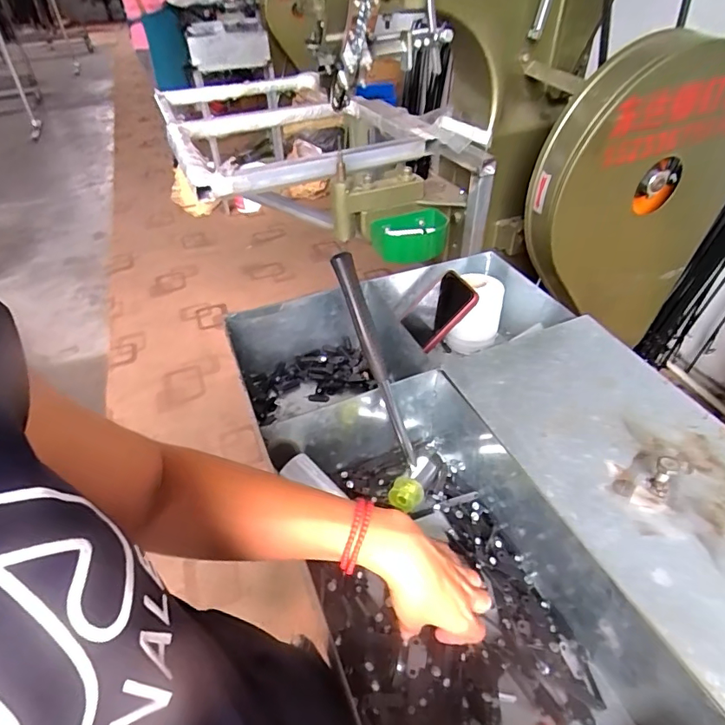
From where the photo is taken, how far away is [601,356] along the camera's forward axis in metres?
0.52

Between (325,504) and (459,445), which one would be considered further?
(459,445)

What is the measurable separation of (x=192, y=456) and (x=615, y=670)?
389 millimetres

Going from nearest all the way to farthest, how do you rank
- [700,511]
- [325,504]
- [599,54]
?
[325,504] → [700,511] → [599,54]

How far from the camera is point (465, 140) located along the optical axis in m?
0.86

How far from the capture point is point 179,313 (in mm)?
2127

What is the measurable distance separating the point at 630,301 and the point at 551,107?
1.372 feet

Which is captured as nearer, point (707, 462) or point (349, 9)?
point (707, 462)

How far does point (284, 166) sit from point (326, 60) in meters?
0.24

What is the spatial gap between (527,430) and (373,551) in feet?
0.68

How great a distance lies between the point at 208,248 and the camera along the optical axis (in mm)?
2664

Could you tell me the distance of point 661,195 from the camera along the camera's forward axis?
830mm

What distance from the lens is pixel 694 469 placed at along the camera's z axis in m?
0.42

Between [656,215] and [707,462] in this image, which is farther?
[656,215]

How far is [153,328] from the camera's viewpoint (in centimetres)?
207.2

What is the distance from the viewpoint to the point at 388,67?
2.48m

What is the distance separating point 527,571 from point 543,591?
21mm

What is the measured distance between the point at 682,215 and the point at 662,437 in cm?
61.0

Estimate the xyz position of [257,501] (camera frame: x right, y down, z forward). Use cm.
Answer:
(-7.4, 9.8, 34.5)

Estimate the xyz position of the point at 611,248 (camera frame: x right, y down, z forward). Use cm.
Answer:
(47.0, -21.5, 92.0)

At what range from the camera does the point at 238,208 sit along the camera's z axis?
2751 mm

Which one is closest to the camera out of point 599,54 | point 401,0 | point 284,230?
point 401,0

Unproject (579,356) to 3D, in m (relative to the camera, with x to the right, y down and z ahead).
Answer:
(0.234, -0.006, 0.527)
